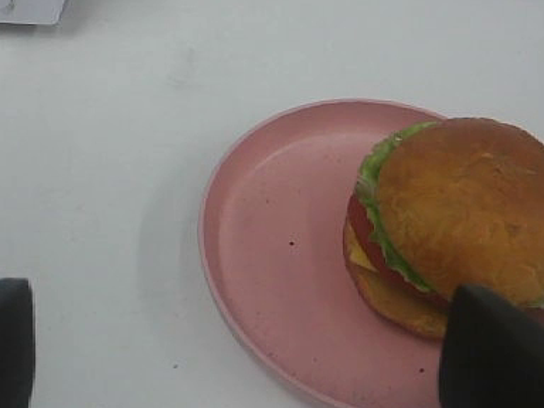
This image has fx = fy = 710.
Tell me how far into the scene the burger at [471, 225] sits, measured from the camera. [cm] 32.9 centimetres.
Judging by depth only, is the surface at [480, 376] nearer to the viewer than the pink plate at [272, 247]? Yes.
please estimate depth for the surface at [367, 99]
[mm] 465 millimetres.
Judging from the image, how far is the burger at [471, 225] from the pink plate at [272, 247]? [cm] 12.6 centimetres.
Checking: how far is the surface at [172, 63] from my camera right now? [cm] 50.6 centimetres.
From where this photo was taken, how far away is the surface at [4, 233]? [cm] 41.4 centimetres.
